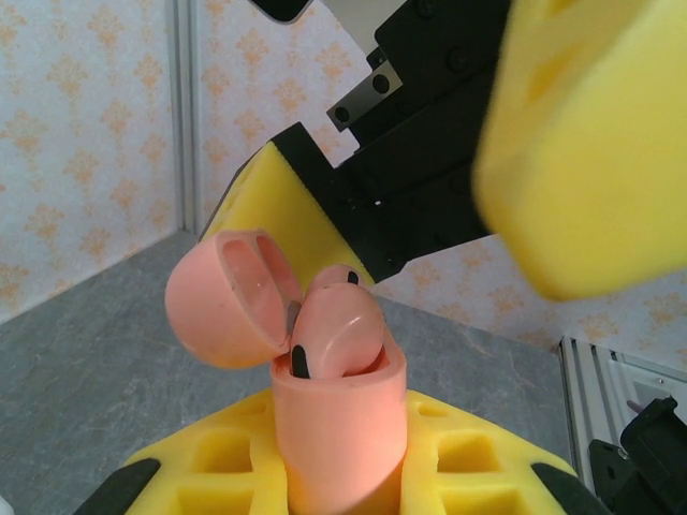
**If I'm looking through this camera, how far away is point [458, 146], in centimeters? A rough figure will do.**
Approximately 12 centimeters.

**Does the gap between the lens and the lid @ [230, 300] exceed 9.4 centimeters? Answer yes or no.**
No.

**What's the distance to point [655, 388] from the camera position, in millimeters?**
Point [655, 388] sits about 602 millimeters away.

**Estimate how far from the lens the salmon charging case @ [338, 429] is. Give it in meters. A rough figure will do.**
0.06 meters, roughly.

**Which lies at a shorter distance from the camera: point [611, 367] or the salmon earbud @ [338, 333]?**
The salmon earbud @ [338, 333] is nearer the lens.

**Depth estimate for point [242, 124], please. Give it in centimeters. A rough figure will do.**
74 centimeters or so.

